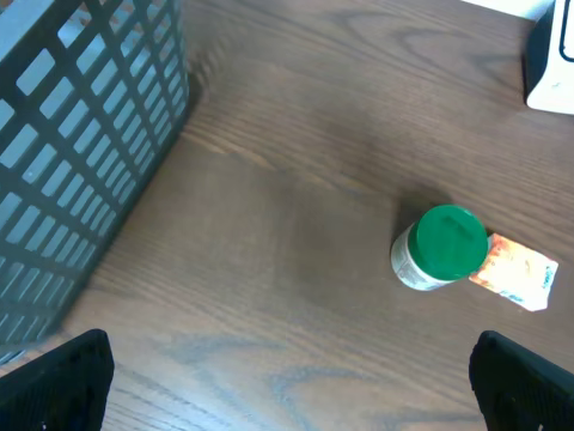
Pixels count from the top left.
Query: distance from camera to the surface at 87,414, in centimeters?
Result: about 9.1 cm
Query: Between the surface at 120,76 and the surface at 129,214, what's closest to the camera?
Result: the surface at 120,76
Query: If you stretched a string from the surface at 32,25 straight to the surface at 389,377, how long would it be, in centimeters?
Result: about 38.8 cm
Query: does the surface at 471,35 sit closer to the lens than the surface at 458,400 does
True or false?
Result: false
